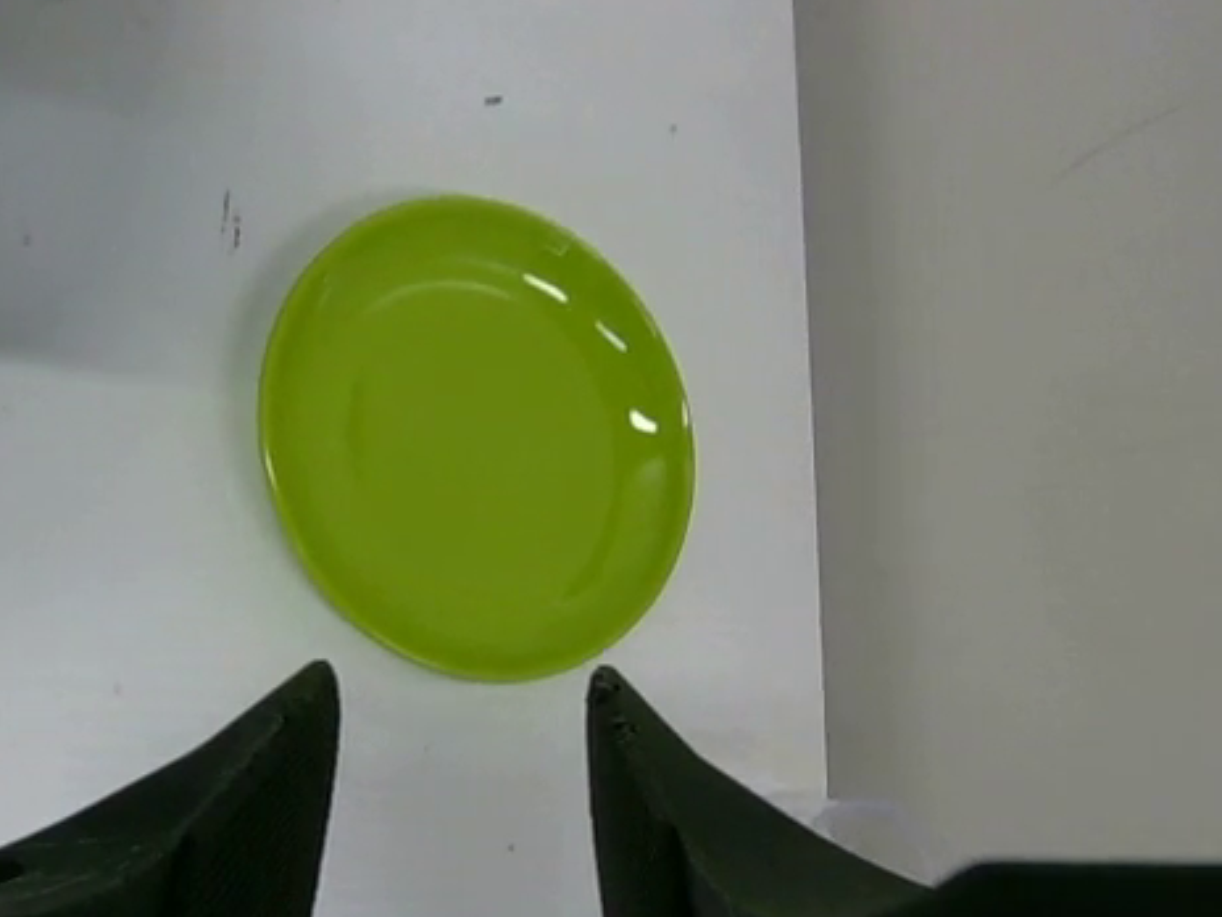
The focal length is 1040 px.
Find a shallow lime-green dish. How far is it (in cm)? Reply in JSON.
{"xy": [480, 438], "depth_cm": 32.7}
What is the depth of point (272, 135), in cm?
30.9
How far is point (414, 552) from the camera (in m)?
0.312
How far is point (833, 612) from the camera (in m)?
0.409
